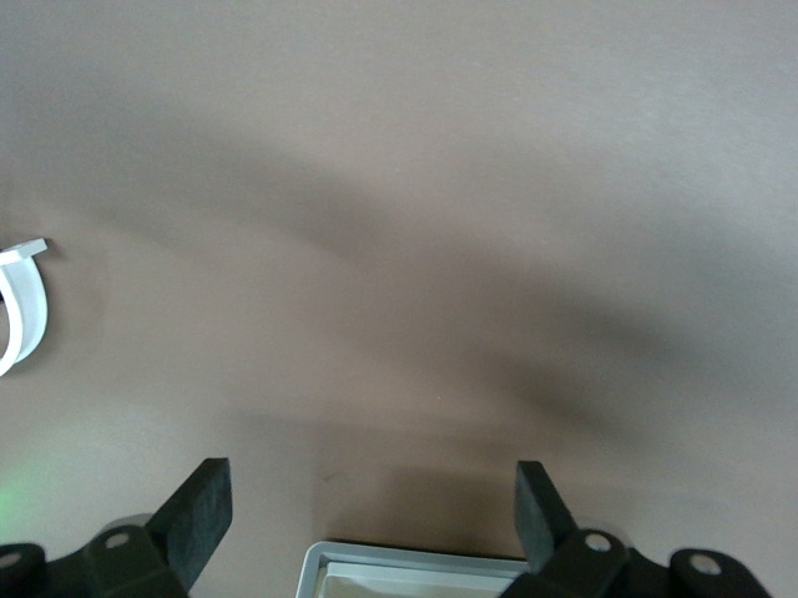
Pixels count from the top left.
**Quick one: lateral offset from the jaws to the white curved clip at (20, 280)?**
Left by 242 millimeters

**How far past the fingertips, in the pointing direction, is the white curved clip at (20, 280)?**
~157 millimeters

